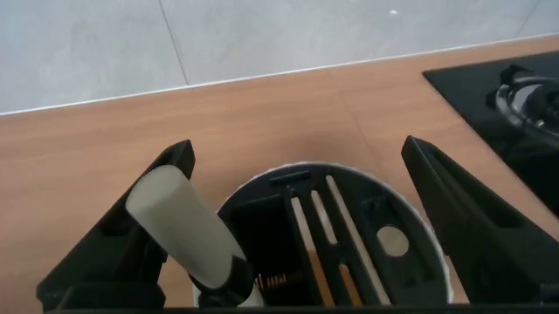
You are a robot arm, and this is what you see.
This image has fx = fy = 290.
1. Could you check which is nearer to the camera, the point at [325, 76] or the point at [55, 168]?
point at [55, 168]
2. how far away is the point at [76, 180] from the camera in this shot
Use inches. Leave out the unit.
16.8
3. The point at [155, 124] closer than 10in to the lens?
No
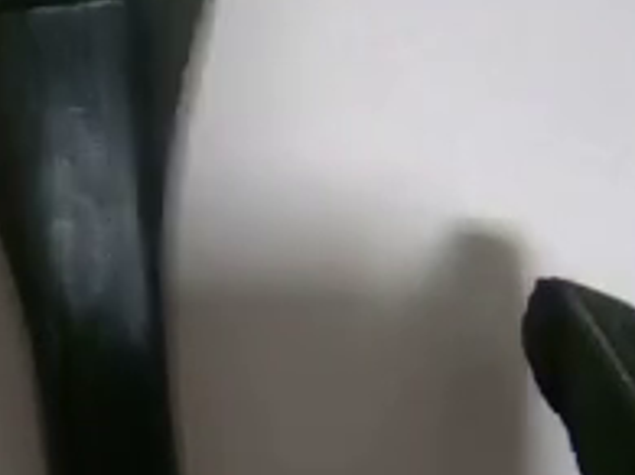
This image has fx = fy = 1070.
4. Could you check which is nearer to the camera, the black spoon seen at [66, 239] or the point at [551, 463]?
black spoon seen at [66, 239]
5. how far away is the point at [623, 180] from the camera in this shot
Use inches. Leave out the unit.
6.5
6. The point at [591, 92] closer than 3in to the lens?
No
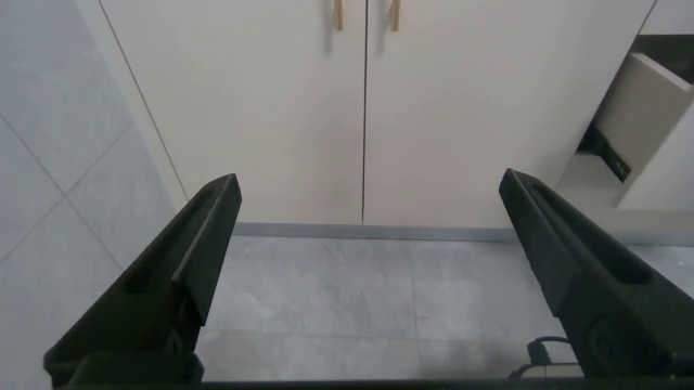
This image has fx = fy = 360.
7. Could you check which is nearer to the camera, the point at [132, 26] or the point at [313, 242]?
point at [132, 26]
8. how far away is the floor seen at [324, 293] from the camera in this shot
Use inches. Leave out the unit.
35.7
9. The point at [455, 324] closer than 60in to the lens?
Yes
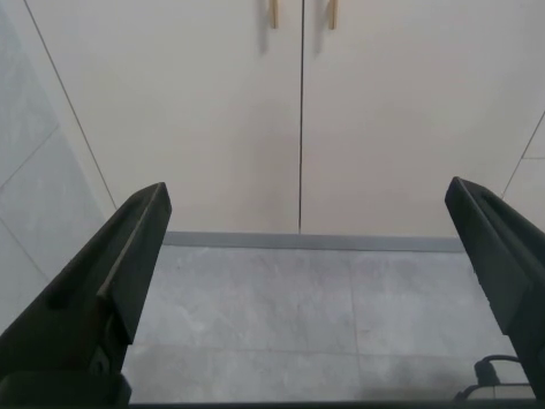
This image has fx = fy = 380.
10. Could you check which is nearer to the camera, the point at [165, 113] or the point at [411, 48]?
point at [411, 48]
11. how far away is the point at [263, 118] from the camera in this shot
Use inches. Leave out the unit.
26.5
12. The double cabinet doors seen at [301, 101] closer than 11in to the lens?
No
